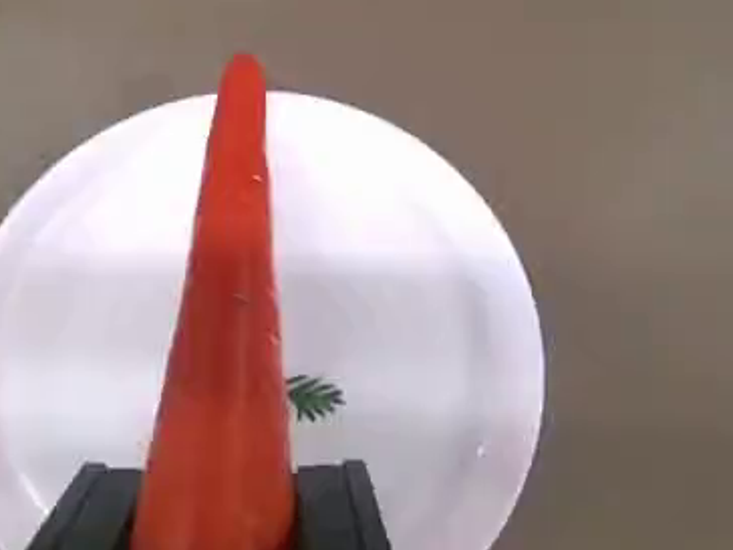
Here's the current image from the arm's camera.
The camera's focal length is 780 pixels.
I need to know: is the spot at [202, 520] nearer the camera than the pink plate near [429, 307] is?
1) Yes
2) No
1)
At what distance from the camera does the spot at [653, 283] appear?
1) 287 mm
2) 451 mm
1)
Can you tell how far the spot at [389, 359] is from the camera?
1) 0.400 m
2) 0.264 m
2)
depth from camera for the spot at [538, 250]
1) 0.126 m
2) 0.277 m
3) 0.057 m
2)
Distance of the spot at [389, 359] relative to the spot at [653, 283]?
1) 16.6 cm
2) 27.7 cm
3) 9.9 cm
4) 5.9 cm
3)
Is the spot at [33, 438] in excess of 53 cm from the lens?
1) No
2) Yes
1)
